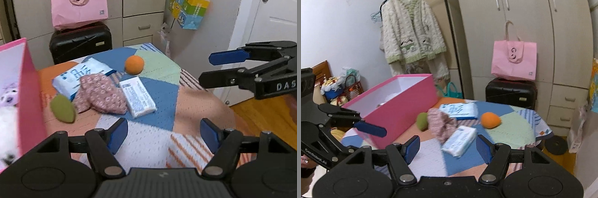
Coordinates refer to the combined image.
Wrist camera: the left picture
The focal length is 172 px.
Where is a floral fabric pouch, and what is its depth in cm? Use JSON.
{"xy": [102, 93], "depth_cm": 24.7}
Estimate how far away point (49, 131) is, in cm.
23.2
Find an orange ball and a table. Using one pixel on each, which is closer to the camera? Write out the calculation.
Orange ball: pixel (134, 64), depth ≈ 35.9 cm
Table: pixel (160, 97), depth ≈ 32.6 cm
Compare the depths: 32.6 < 35.9
Closer to the camera: table
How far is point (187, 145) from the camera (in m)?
0.248
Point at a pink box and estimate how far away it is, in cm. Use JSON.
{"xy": [30, 86], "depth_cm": 21.9}
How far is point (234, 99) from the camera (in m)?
1.178
